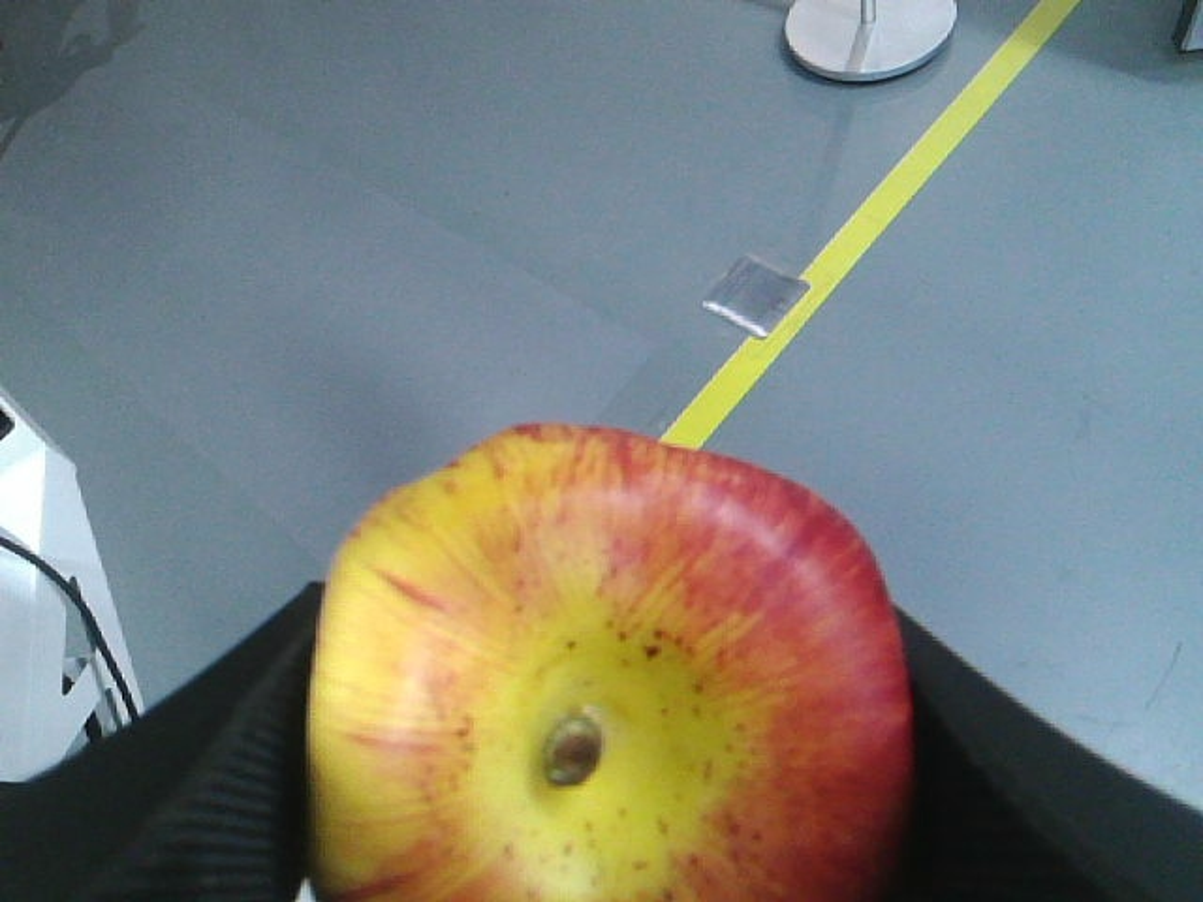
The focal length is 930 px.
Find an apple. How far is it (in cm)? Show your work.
Pixel: (611, 668)
Edge pixels: (314, 663), (903, 663)
Span in the image = 903 - 314 = 589 px
Physical span ≈ 6.2 cm
Distance from the camera = focal length * physical span / span in the image = 930 * 6.2 / 589 = 9.8 cm
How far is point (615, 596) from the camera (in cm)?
9.9
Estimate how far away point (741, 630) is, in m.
0.10
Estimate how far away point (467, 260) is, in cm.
155.7
